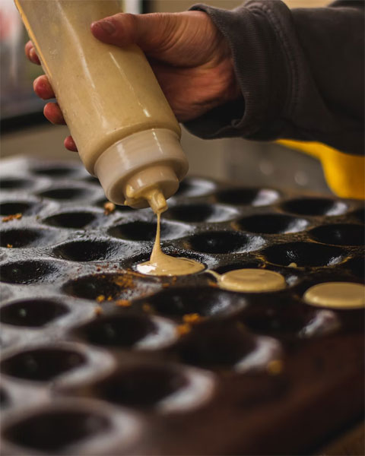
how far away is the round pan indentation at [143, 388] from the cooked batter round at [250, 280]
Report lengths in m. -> 0.126
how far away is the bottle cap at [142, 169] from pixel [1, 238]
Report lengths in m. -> 0.154
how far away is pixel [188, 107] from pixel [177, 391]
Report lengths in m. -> 0.376
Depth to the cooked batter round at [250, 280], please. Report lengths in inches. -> 22.6
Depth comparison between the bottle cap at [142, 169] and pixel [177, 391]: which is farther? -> bottle cap at [142, 169]
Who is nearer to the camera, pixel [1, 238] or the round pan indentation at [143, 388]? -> round pan indentation at [143, 388]
